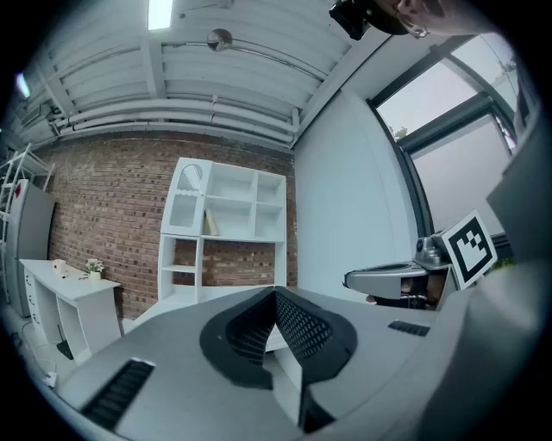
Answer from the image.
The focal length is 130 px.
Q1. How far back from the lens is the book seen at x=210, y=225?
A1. 964 mm.

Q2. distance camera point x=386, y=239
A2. 645 mm.

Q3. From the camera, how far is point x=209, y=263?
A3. 1127 mm.

